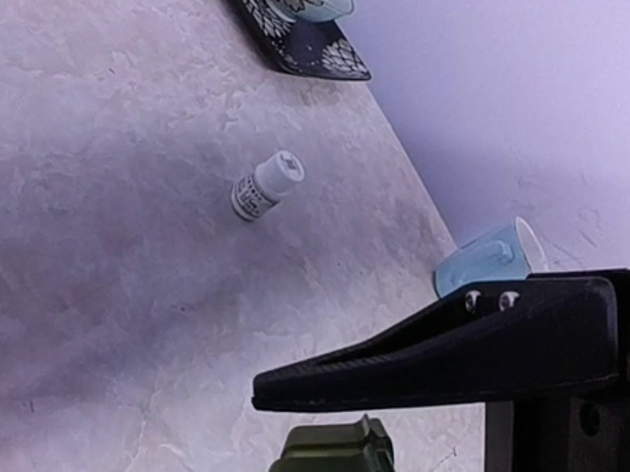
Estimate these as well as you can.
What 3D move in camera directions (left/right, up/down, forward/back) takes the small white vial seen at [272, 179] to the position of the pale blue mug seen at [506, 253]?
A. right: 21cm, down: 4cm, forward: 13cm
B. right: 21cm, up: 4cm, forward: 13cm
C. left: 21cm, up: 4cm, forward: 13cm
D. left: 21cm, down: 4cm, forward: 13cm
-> A.
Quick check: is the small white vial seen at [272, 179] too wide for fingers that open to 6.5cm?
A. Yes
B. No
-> B.
